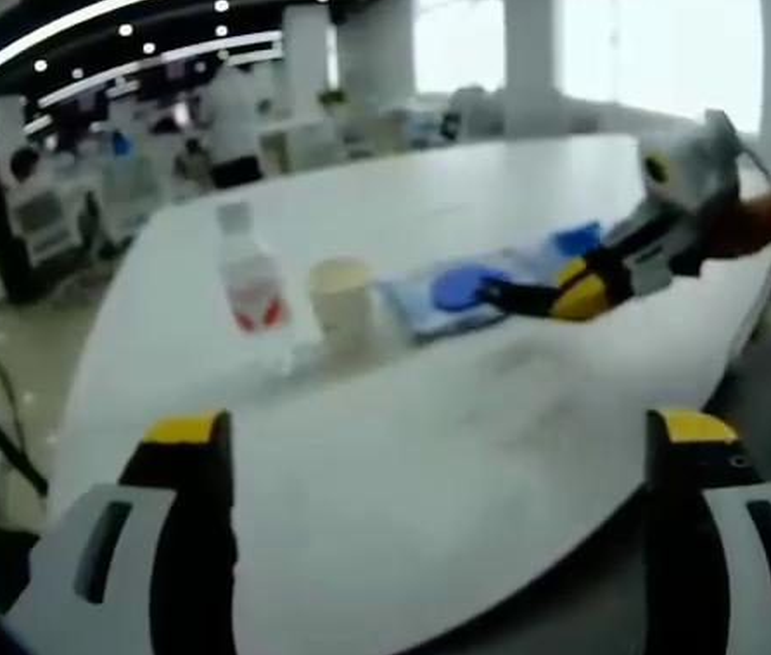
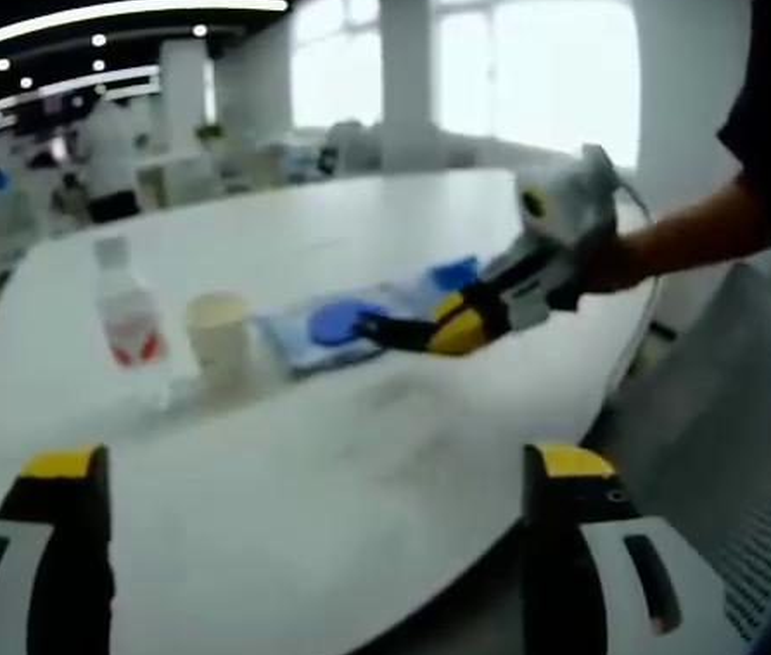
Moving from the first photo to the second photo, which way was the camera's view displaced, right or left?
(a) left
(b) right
(b)
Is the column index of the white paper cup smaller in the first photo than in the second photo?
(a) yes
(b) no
(b)
